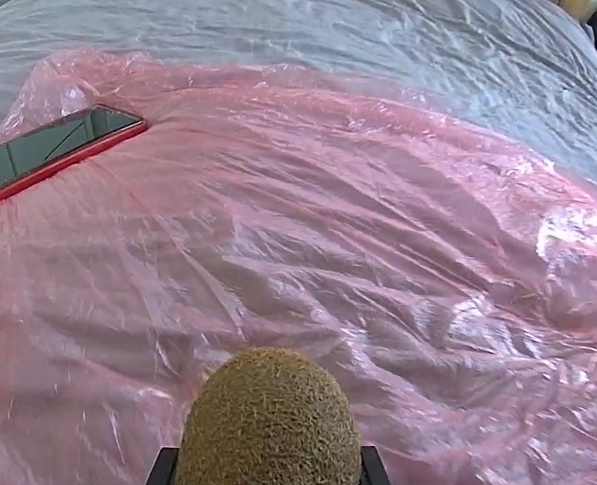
Query: Which has more distance from the camera: the phone or the spot at pixel 154,101?
Result: the spot at pixel 154,101
Query: Locate the pink sheet with one point.
Result: 340,243
Query: Range to the spot at pixel 508,186, in millimetres?
Result: about 397mm
